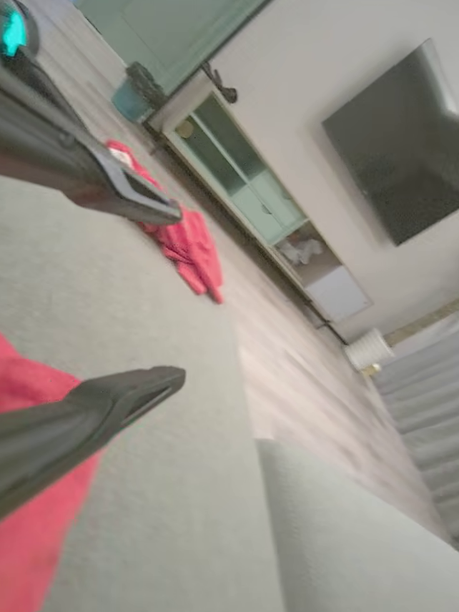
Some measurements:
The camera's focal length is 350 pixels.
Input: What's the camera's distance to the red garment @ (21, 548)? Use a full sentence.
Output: The red garment @ (21, 548) has a depth from the camera of 0.4 ft.
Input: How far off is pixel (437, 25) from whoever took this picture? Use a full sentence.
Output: Looking through the camera, pixel (437, 25) is about 6.6 ft away.
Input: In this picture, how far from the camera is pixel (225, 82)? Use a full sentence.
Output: Pixel (225, 82) sits 6.9 ft from the camera.
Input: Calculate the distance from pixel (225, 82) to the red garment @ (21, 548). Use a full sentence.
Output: The vector from pixel (225, 82) to the red garment @ (21, 548) has a length of 8.1 ft.
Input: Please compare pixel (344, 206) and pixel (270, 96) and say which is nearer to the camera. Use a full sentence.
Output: Of pixel (270, 96) and pixel (344, 206), the one nearer the lens is pixel (270, 96).
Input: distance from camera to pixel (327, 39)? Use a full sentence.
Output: Looking through the camera, pixel (327, 39) is about 6.6 ft away.
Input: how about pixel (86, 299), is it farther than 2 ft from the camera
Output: no
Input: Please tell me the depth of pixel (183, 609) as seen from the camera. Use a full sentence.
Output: Pixel (183, 609) is at a depth of 0.7 ft.
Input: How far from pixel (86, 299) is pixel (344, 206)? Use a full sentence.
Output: The distance from pixel (344, 206) to pixel (86, 299) is 9.0 ft.
